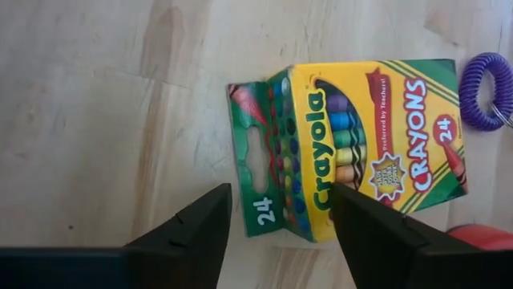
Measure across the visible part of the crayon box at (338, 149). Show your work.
Actual size ≈ 10.6 cm
Edge pixels: (237, 161), (461, 136)
Size in pixels = sqrt((461 - 237)^2 + (161 - 136)^2) = 225 px
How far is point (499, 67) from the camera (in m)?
0.174
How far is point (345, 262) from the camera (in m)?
0.131
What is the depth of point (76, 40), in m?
0.090
